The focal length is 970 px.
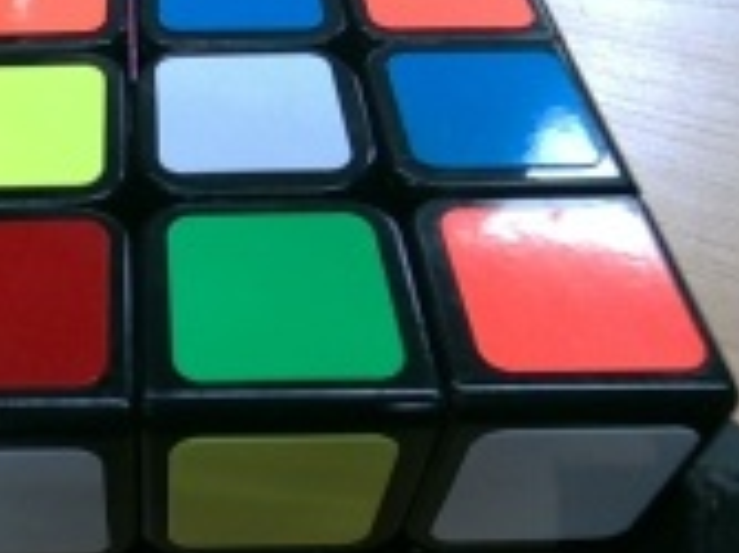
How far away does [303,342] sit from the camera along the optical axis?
64 millimetres

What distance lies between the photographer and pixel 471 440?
2.60 inches

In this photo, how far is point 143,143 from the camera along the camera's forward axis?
0.241ft

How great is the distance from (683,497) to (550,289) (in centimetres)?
1.9

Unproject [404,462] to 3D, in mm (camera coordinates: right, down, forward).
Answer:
(2, 13, 67)

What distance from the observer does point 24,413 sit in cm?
5.8

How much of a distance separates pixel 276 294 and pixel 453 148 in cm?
2.0

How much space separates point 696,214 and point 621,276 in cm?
13.2

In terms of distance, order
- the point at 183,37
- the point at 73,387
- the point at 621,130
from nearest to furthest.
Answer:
the point at 73,387, the point at 183,37, the point at 621,130

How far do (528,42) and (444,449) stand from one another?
3.8cm

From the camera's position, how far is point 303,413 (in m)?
0.062

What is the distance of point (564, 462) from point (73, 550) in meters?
0.036

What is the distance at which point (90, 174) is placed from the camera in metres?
0.070

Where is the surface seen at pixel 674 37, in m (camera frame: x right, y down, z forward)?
(0.064, -0.051, 0.231)

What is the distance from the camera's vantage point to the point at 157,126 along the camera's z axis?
7.5 centimetres

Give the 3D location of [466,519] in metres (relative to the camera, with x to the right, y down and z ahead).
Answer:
(0.007, 0.018, 0.073)

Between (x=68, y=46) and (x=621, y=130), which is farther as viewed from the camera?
(x=621, y=130)

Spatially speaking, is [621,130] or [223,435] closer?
[223,435]

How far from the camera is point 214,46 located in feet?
0.268

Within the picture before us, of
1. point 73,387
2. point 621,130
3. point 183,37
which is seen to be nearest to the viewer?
point 73,387

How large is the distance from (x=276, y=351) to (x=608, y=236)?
2.6cm

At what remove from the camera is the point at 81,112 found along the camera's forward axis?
7.4 cm

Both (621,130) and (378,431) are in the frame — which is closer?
(378,431)
